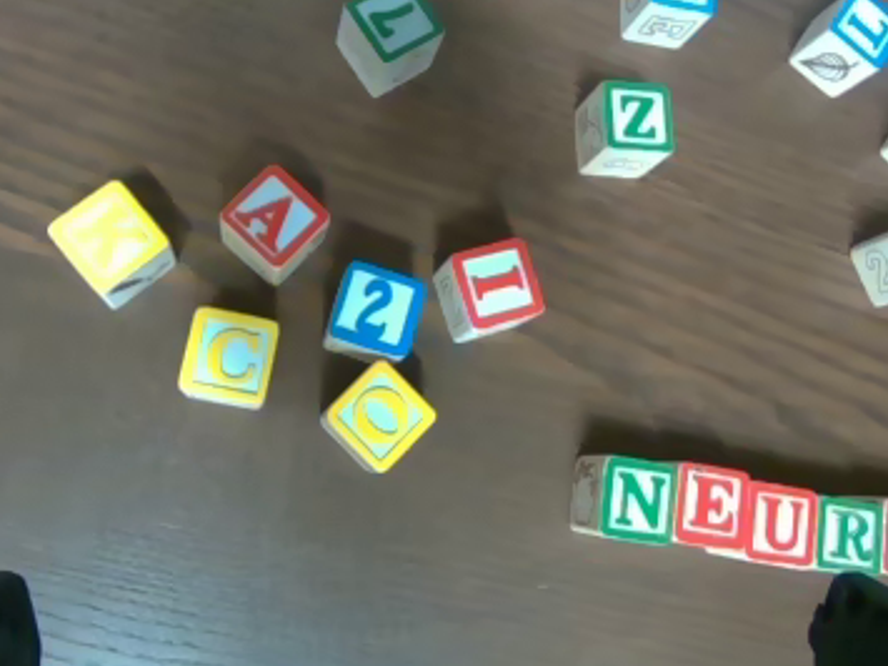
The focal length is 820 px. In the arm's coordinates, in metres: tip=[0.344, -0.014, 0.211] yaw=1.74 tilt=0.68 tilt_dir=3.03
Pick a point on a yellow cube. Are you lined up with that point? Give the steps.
Yellow cube: at (376, 419)
Spot straight below the gripper: (283, 532)
Offset right in the image: about 0.029 m
Offset up in the image: about 0.040 m
Image right, in the arm's axes = (cos(yaw), sin(yaw)) = (cos(1.74), sin(1.74)) = (-0.168, 0.986)
Image up, in the arm's axes = (-sin(yaw), cos(yaw)) = (-0.986, -0.168)
Move = offset right * image right + offset up * image up = 0.029 * (-0.168, 0.986) + 0.040 * (-0.986, -0.168) = (-0.044, 0.022) m
Target = tip + move = (0.344, -0.014) + (-0.044, 0.022) = (0.300, 0.008) m
Length of the move = sqrt((-0.044)^2 + 0.022^2) = 0.049 m
Lined up (within 0.02 m)? 0.049 >= 0.02, so no
